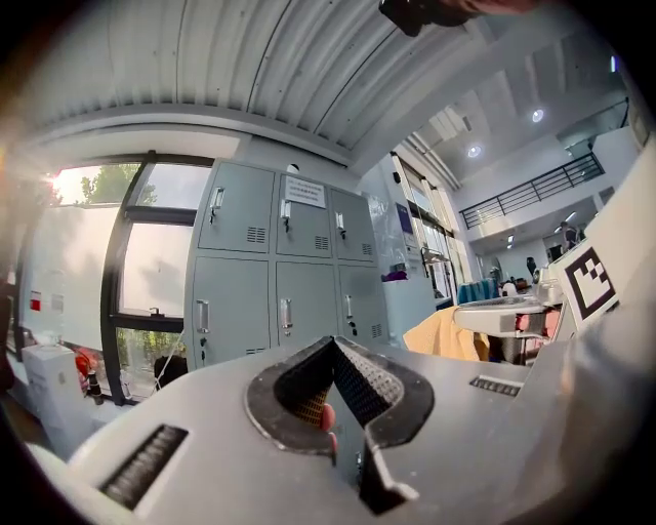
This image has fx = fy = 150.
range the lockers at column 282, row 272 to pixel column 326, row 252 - 0.7 feet
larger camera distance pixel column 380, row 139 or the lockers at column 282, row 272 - Pixel column 380, row 139
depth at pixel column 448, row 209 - 15.9 feet
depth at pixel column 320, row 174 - 4.8 feet
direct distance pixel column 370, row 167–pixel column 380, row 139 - 1.3 feet
